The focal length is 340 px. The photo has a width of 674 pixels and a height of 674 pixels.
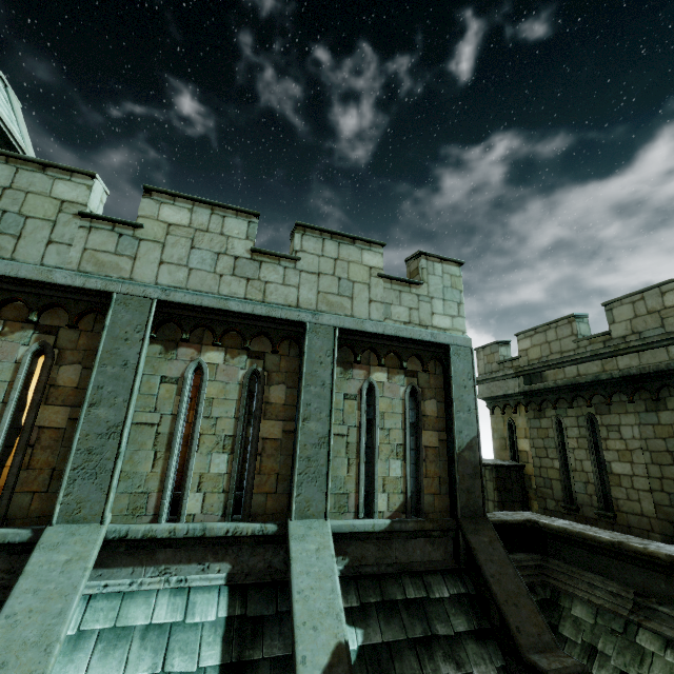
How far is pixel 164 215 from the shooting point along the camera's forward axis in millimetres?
6109

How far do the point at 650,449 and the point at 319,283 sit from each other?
8.70 meters

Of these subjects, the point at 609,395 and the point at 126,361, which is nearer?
the point at 126,361

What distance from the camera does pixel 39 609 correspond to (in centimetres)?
375

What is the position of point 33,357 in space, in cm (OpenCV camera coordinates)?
(-458, 31, 508)

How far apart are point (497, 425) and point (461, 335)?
22.1ft

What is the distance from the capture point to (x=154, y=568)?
4832 millimetres

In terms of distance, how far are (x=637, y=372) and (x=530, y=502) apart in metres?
5.28

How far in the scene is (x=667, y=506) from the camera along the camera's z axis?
7.55m

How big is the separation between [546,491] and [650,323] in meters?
5.62

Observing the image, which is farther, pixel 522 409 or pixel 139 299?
pixel 522 409

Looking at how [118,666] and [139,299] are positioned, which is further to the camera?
[139,299]

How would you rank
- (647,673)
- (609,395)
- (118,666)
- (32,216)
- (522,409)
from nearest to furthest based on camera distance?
(118,666) < (647,673) < (32,216) < (609,395) < (522,409)

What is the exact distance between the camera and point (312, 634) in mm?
4219

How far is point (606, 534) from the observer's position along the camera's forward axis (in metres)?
5.92

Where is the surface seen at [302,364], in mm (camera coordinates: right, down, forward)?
(-621, 507, 6117)

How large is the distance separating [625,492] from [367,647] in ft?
25.0

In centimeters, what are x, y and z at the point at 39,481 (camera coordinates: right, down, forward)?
(-417, 203, 472)

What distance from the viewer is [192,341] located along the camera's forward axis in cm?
587

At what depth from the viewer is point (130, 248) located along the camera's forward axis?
18.9 ft

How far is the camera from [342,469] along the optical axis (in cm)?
610

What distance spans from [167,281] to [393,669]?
22.1 feet

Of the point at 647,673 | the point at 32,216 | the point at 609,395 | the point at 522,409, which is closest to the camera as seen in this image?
the point at 647,673
